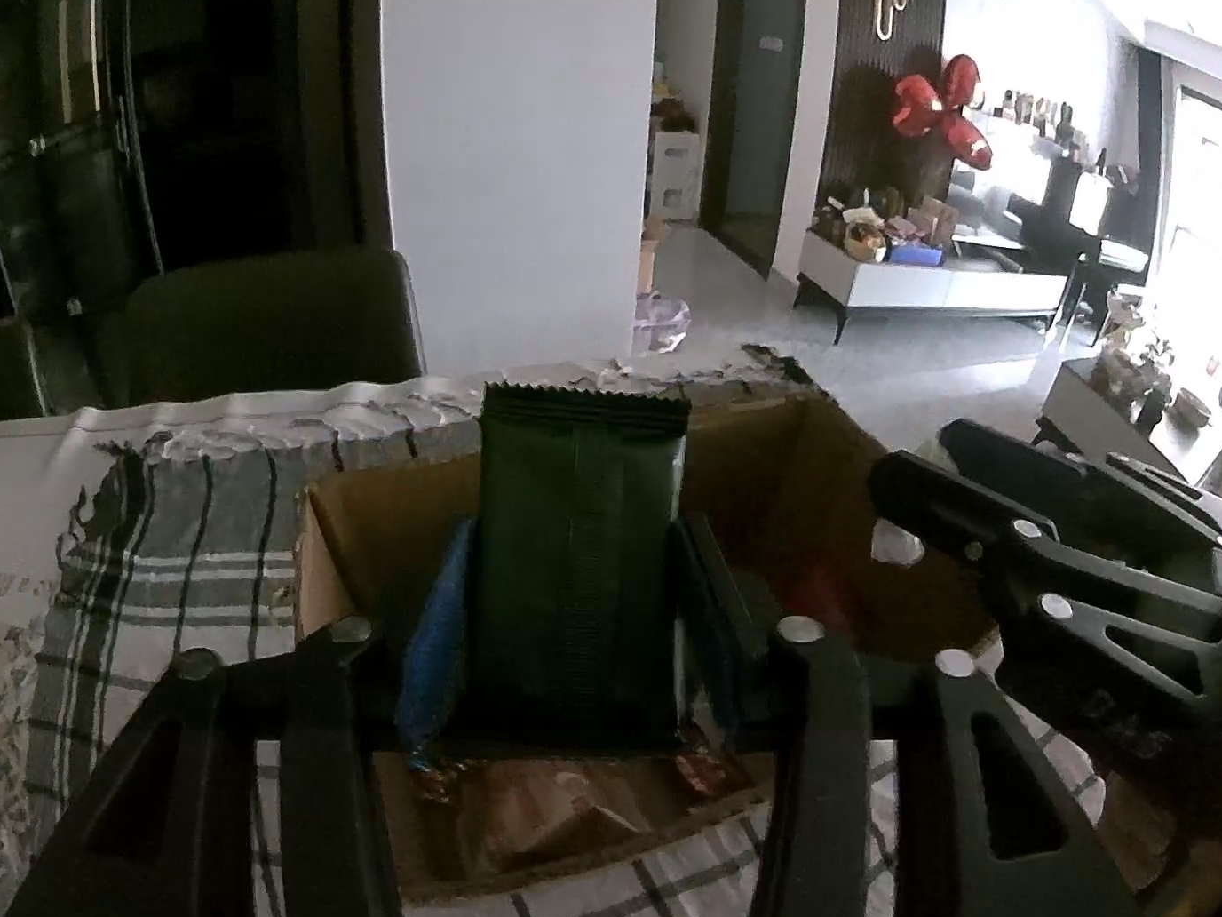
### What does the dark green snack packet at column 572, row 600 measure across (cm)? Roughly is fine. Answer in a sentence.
To grasp the dark green snack packet at column 572, row 600, the gripper must open about 4 centimetres.

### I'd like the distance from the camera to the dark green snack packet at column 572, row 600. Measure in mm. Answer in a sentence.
The depth of the dark green snack packet at column 572, row 600 is 108 millimetres.

